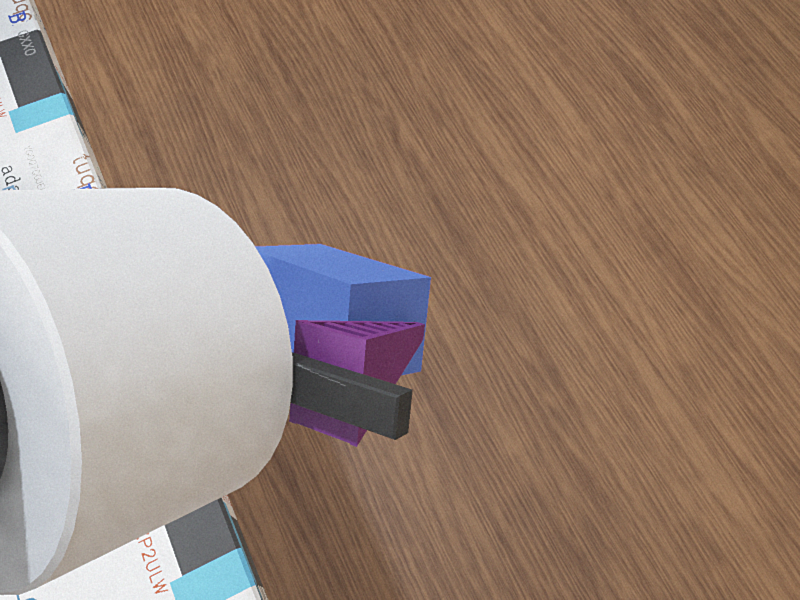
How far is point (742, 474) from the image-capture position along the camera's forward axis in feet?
3.36

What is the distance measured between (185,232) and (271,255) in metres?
0.08

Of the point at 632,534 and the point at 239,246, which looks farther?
the point at 632,534

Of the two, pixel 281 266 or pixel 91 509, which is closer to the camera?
pixel 91 509

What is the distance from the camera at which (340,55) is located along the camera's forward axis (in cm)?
133.5

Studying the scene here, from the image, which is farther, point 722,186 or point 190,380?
point 722,186

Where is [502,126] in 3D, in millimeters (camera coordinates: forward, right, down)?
(1273, 180, -304)

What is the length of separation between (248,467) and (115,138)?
122.2cm

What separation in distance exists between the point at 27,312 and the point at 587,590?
3.193 ft

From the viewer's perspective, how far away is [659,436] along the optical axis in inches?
41.20

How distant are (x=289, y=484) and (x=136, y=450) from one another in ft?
3.02

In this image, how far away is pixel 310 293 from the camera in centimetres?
21.3

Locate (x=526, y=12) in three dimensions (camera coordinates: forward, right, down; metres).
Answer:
(1.386, 0.241, -0.549)

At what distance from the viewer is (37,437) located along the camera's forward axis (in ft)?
0.40

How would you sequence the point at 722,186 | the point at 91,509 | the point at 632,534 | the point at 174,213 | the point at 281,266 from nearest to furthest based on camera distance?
the point at 91,509 < the point at 174,213 < the point at 281,266 < the point at 632,534 < the point at 722,186

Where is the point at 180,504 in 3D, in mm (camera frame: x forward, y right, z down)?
(147, -45, 41)

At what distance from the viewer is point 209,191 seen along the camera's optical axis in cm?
120.8

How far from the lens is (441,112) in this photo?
4.212 feet

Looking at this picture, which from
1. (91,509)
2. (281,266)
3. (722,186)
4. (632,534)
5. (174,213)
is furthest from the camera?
(722,186)

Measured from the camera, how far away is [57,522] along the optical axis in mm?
122

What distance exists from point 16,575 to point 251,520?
90.3 cm

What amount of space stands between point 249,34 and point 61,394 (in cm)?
135.7

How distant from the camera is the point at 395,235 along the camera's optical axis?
117.8cm
